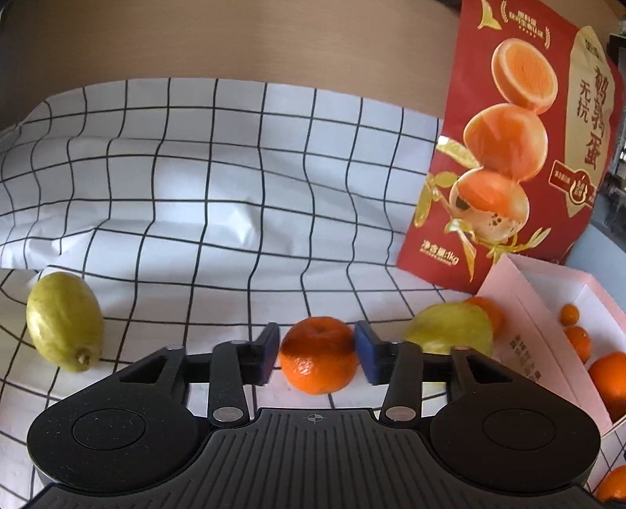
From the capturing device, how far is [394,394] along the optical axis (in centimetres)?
6.9

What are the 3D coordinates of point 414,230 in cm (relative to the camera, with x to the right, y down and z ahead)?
(10.1, -2.8, 28.1)

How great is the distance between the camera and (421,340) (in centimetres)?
17.5

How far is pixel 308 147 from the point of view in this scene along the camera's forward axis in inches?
10.86

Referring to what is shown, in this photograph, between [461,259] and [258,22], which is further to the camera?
[461,259]

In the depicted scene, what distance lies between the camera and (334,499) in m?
0.037

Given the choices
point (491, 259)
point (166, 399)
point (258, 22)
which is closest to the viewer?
point (166, 399)

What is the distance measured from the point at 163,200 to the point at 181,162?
35 mm

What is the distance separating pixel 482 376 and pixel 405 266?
23.4cm

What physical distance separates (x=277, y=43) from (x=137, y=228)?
20.6 cm

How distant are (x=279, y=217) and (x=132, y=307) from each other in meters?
0.142

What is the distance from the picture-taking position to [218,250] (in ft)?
0.715

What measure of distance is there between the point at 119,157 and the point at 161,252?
94 mm

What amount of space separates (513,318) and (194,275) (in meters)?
0.270

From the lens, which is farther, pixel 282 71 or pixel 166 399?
pixel 282 71

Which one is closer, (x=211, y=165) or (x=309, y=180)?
(x=211, y=165)

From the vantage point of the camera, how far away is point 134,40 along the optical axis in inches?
7.08

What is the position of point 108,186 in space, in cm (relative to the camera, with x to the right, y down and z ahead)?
(-17.8, -6.2, 20.4)

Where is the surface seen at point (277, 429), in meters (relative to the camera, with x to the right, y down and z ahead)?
(-0.008, 0.036, 0.054)

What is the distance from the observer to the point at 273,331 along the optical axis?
0.424 ft

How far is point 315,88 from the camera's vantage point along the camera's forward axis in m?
0.247

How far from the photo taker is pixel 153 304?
20.3cm

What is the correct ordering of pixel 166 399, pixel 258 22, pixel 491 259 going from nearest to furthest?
1. pixel 166 399
2. pixel 258 22
3. pixel 491 259
